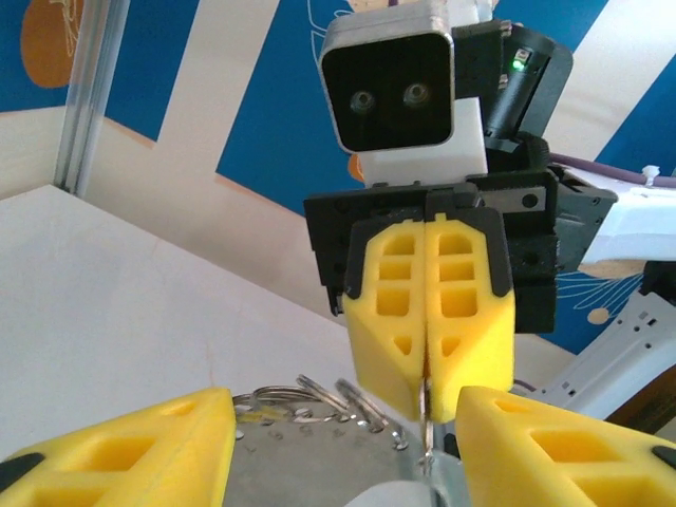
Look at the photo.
> Compare the depth of point (70,417) and point (175,180). Which is farther? Return JSON.
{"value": "point (175,180)"}
> How much further from the lens than point (190,425) is point (452,273) (millimeters)? Return JSON.
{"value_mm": 56}
> Looking at this photo, what's the depth of point (559,73) (millimeters)? Return JSON.
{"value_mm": 220}
> Compute the depth of point (79,416) in camera coordinates. In millimeters, please. Return JSON.
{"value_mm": 398}
> Point (70,417) to point (216,466), how far (millimeters)? Return JSON.
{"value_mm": 405}
